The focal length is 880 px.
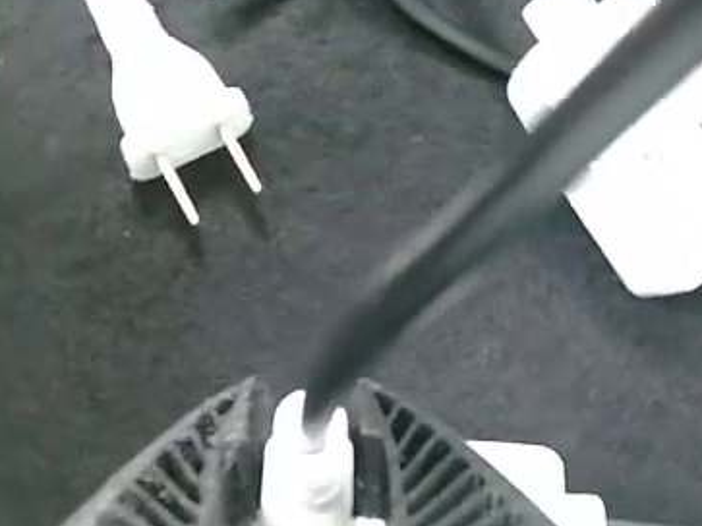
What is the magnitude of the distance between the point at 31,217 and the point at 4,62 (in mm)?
32

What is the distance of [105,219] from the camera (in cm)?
16.4

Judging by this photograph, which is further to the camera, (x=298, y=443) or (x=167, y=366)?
(x=167, y=366)

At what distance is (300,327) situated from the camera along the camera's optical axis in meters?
0.159

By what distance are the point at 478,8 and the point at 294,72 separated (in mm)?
39

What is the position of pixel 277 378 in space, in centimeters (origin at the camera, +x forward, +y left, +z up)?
(15.6, 1.3, -2.1)

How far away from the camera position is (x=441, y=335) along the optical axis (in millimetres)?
159

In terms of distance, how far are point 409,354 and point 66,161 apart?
2.88 inches

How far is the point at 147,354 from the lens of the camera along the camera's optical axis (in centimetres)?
15.7

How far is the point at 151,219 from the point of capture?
164 mm

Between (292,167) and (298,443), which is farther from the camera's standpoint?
(292,167)

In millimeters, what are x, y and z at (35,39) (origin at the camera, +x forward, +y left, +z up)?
(173, 60, 43)

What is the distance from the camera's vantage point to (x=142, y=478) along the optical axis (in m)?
0.105

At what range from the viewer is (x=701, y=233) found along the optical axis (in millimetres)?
145

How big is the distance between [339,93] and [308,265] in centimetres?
3.5

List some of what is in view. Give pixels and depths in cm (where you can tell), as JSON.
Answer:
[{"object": "white socket block", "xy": [534, 492]}, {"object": "white plug", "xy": [304, 499], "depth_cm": 11.5}]

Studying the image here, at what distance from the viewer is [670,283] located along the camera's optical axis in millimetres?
148

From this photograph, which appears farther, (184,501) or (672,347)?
(672,347)
